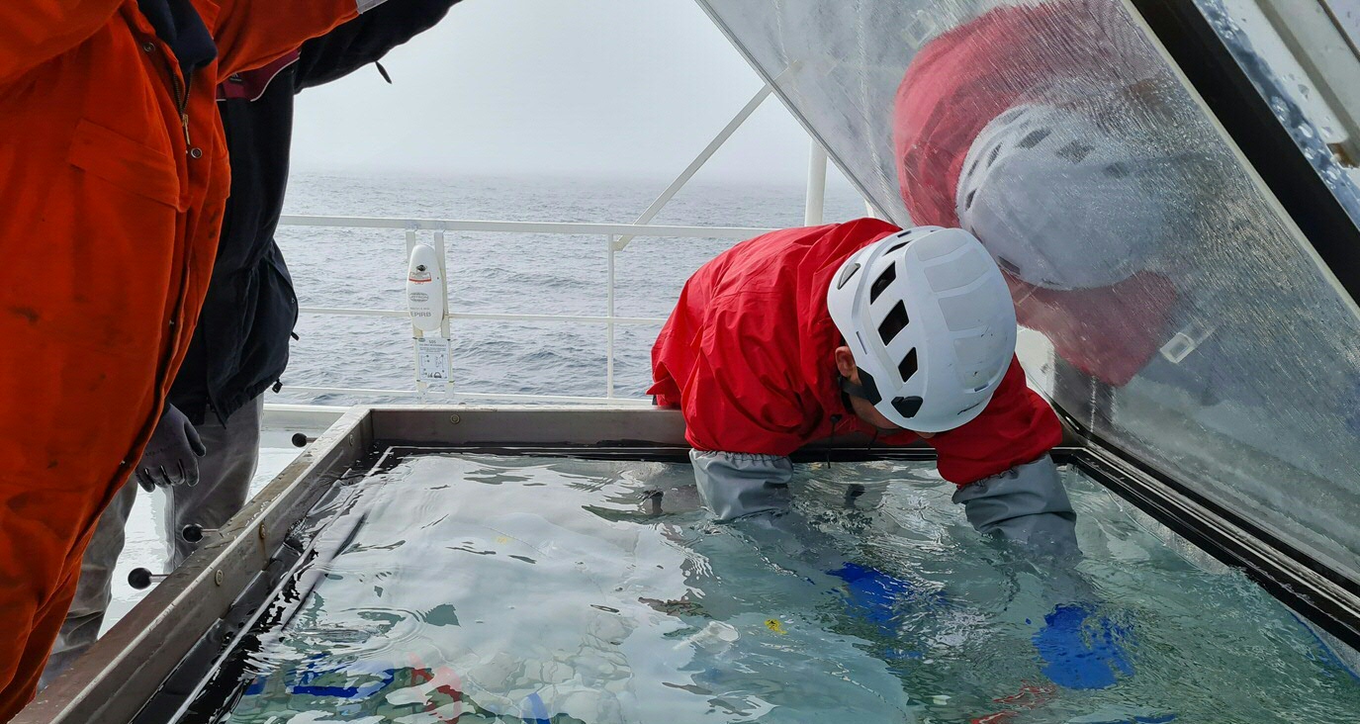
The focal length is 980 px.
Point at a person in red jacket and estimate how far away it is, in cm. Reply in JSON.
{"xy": [861, 370], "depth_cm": 129.4}
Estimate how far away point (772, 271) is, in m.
1.426
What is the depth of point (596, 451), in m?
1.573
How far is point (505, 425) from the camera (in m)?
1.578
